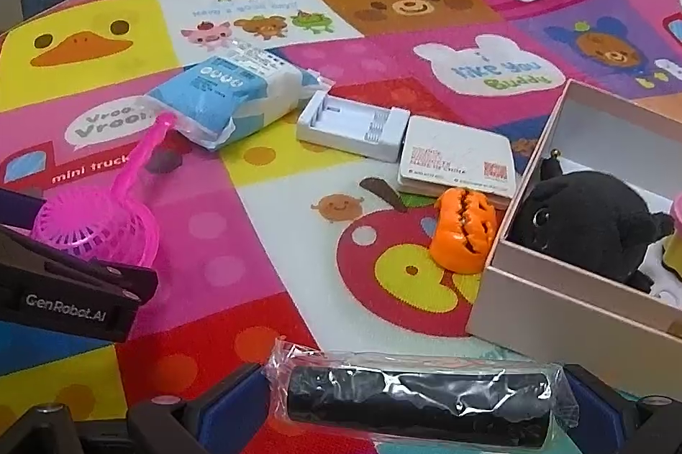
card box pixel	(457,166)
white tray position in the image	(357,124)
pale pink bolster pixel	pale pink bolster not visible
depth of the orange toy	30.2 centimeters
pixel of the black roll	(418,399)
